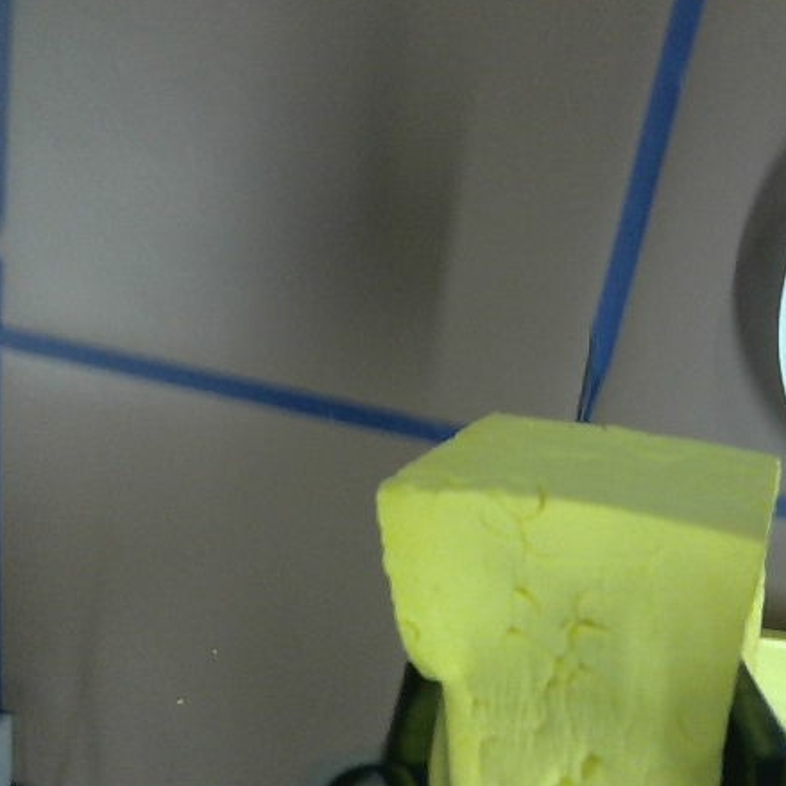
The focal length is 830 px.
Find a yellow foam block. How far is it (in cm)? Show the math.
Location: (572, 564)
Edge pixels: (396, 610), (741, 649)
Span in the image = √((741 - 396)² + (649 - 610)²) = 347 px
Actual span ≈ 5.5 cm
Depth = focal length · actual span / span in the image = 830 · 5.5 / 347 = 13.2 cm
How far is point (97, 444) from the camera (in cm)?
35.1
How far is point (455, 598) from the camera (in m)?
0.133
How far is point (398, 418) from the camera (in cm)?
32.9
